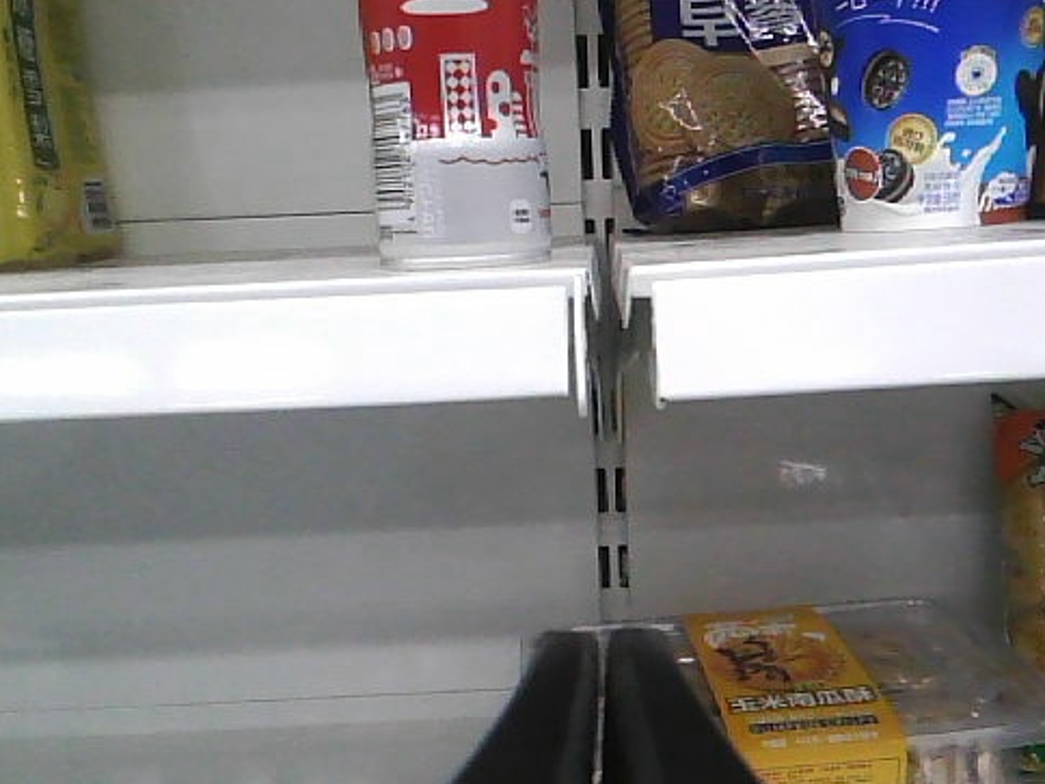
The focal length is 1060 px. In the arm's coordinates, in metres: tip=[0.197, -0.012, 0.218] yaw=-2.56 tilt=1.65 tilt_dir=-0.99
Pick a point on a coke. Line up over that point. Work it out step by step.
Coke: at (454, 109)
Going straight down, the gripper lands: below the picture
Error right in the picture ≈ -0.037 m
Error up in the picture ≈ 0.219 m
Picture right, in the arm's axes = (cos(yaw), sin(yaw)) = (cos(-2.56), sin(-2.56)) = (-0.836, -0.549)
Picture up, in the arm's axes = (-sin(yaw), cos(yaw)) = (0.549, -0.836)
Move = error right * picture right + error up * picture up = -0.037 * (-0.836, -0.549) + 0.219 * (0.549, -0.836) = (0.151, -0.163) m
Goal = tip + move = (0.197, -0.012) + (0.151, -0.163) = (0.348, -0.175) m
Length of the move = sqrt(0.151^2 + (-0.163)^2) = 0.222 m
Lined up before the move (within 0.02 m)? 0.222 >= 0.02, so no
